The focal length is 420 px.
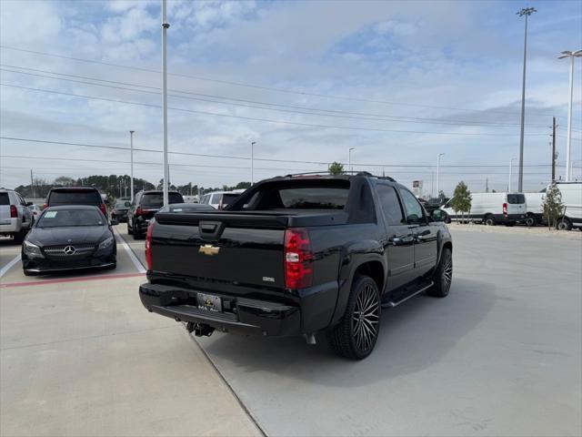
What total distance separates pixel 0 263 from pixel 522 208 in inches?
1019

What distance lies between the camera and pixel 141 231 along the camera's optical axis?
15.6m

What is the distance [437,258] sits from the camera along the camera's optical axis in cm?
650

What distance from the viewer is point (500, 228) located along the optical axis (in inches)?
888

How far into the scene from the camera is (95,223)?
30.7ft

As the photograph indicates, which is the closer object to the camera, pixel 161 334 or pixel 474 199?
pixel 161 334

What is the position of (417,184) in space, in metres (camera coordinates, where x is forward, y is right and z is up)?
(37.78, 11.33, 3.05)

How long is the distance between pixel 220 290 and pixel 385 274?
6.04 feet

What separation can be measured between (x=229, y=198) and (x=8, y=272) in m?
9.43

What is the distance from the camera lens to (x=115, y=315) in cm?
570

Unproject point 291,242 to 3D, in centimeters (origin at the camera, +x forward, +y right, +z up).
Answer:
(334, 0, -19)

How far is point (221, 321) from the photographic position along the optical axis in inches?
141

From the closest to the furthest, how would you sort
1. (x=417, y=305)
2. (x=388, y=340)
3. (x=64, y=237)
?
(x=388, y=340) < (x=417, y=305) < (x=64, y=237)

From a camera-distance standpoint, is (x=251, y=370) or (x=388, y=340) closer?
(x=251, y=370)

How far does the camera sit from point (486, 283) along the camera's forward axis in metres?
8.02

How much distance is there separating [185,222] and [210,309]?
2.83ft

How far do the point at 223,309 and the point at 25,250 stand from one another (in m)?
6.28

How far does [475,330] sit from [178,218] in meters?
3.76

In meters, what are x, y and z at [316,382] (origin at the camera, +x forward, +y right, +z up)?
(3.68, 0.22, -1.43)

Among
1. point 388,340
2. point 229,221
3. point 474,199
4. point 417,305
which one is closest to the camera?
point 229,221

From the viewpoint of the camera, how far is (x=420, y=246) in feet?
18.7

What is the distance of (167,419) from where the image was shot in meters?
3.06

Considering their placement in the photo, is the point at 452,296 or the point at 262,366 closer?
the point at 262,366
